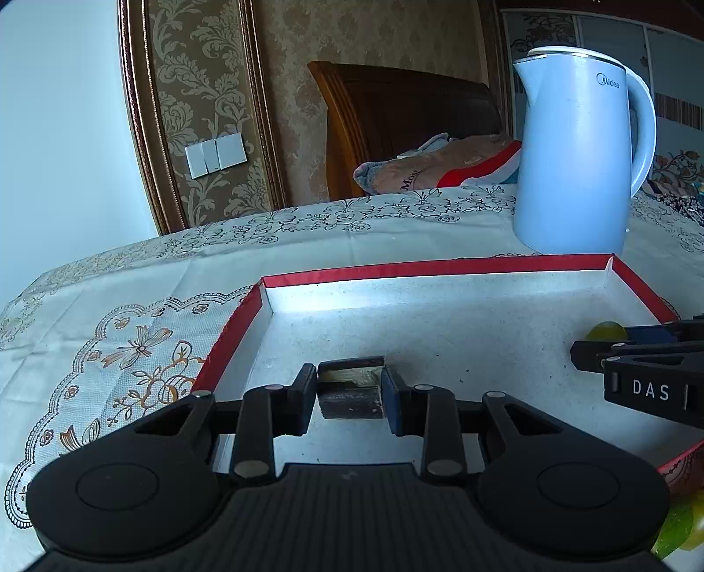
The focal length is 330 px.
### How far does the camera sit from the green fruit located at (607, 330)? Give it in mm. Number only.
154

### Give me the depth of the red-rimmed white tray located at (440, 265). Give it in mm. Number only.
249

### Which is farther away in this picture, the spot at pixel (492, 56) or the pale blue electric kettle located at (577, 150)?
spot at pixel (492, 56)

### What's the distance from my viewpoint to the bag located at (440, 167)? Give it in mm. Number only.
1038

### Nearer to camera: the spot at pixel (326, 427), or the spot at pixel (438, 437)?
spot at pixel (438, 437)

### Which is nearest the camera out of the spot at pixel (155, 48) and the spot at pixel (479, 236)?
spot at pixel (479, 236)

